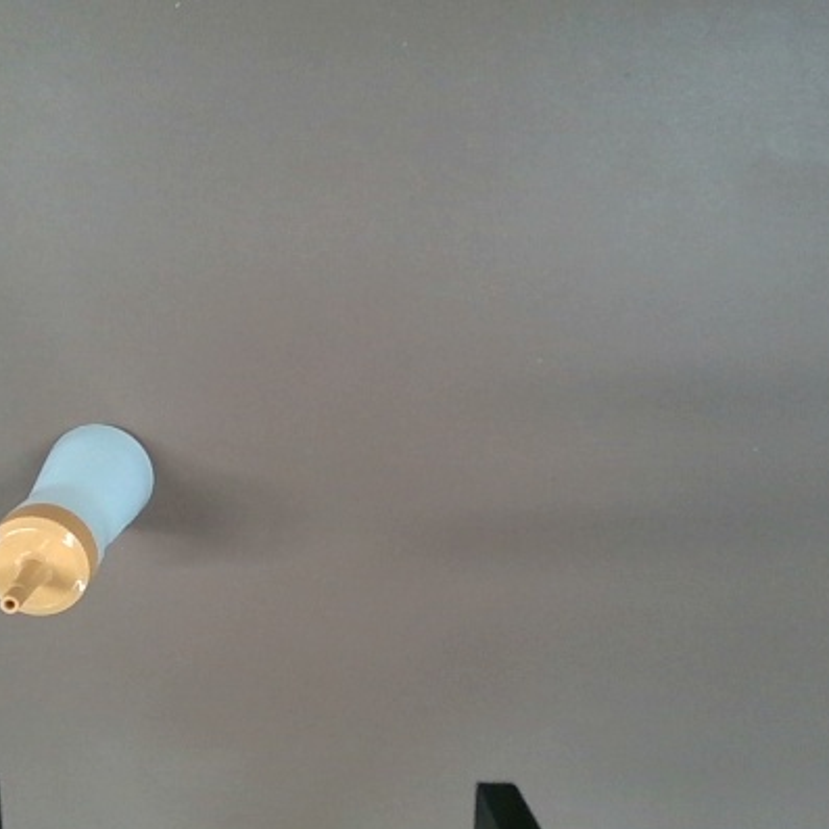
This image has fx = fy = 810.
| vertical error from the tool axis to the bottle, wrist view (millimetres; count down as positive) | -10 |
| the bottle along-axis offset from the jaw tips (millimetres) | 231 |
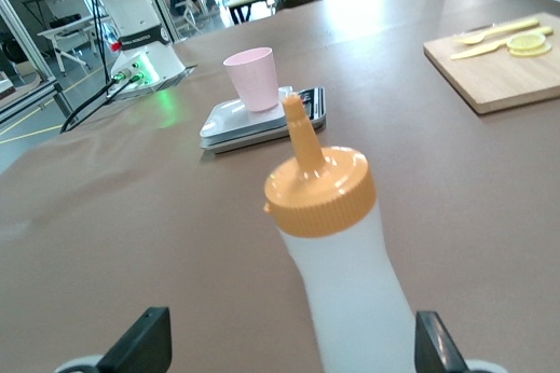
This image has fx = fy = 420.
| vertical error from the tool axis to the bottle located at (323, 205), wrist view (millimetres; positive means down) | -40 |
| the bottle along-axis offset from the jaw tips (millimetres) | 25 |
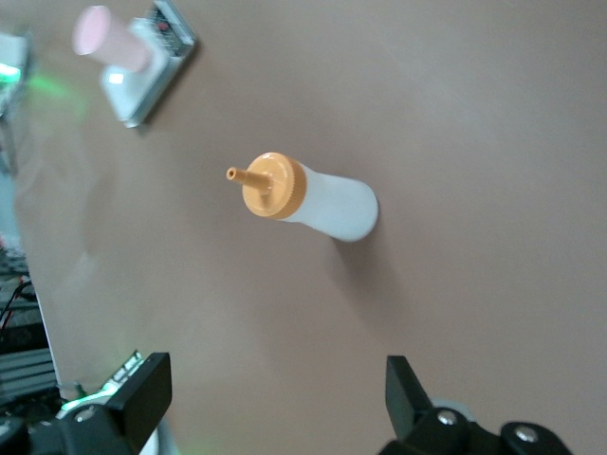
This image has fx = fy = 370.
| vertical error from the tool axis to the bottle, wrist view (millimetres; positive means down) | -75 |
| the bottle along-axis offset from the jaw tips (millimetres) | 132 |
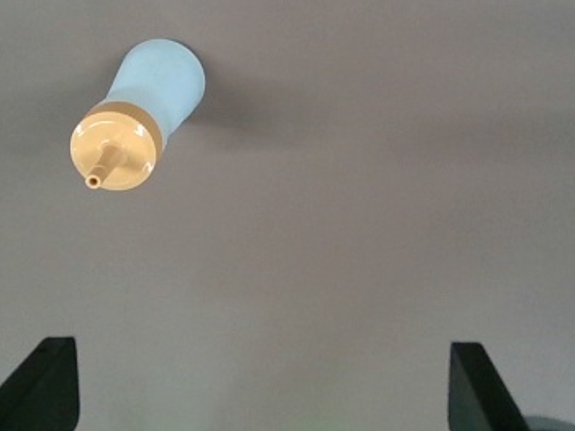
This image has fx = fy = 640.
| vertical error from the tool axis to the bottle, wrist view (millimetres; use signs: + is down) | -23 |
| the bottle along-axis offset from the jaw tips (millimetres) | 226 |
